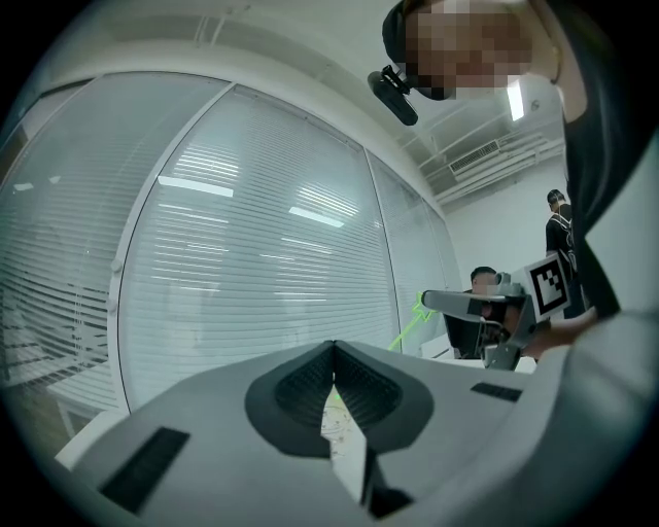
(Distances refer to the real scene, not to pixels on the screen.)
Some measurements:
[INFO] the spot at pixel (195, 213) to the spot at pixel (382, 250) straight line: 89.3 centimeters
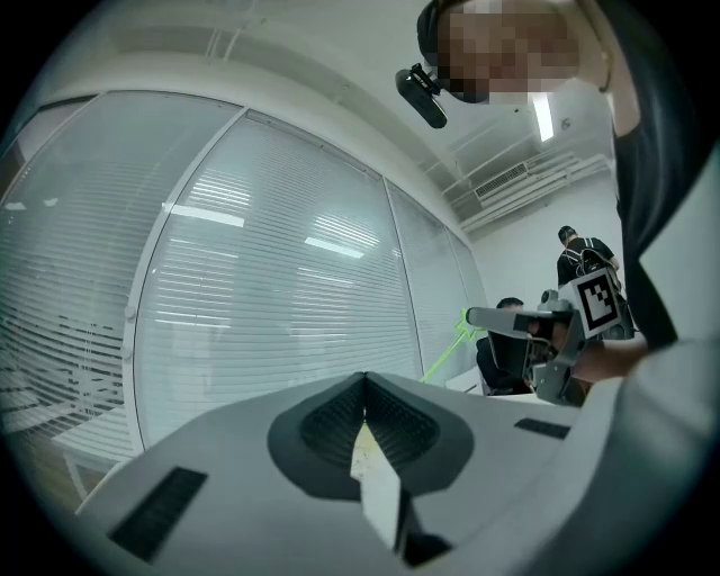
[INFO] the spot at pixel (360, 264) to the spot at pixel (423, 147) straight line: 263.0 centimeters
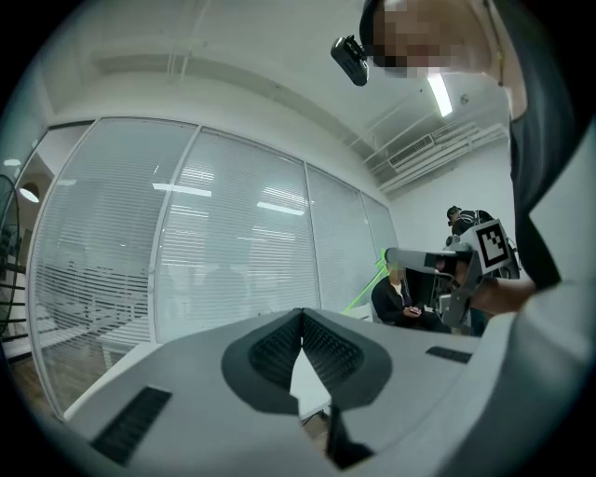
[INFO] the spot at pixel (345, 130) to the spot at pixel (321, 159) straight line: 139.9 centimeters
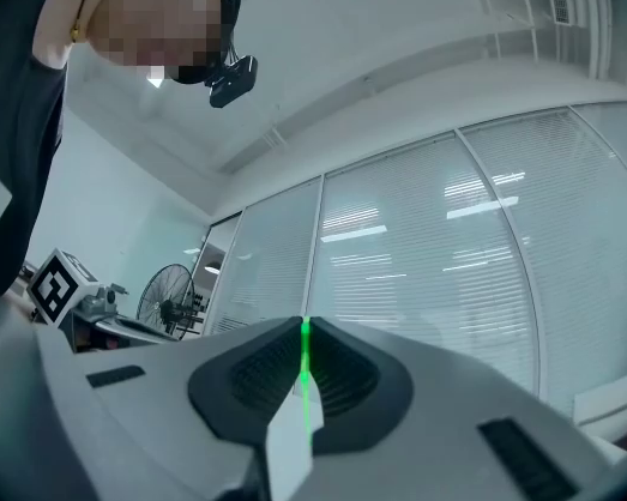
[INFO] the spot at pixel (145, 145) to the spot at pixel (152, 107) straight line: 60.1 centimeters
